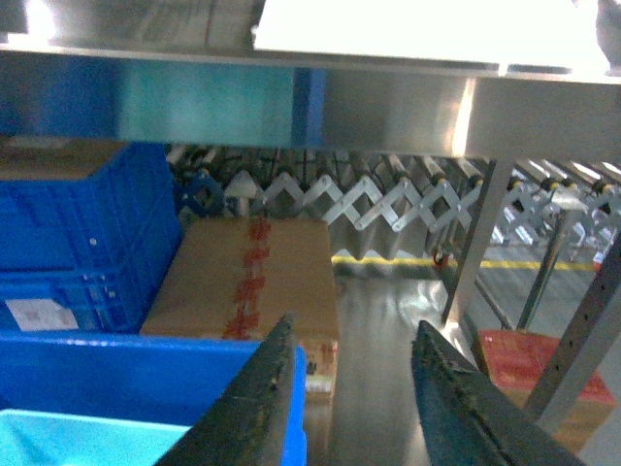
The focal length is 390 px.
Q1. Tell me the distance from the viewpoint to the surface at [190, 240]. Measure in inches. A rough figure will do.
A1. 39 in

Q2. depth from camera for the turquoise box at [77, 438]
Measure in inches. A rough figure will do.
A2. 19 in

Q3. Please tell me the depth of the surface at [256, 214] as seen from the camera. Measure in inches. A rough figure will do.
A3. 44 in

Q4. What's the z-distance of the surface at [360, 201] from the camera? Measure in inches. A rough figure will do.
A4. 45 in

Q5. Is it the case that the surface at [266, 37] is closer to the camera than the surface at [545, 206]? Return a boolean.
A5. true

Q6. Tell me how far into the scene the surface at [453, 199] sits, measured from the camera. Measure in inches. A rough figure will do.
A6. 44 in

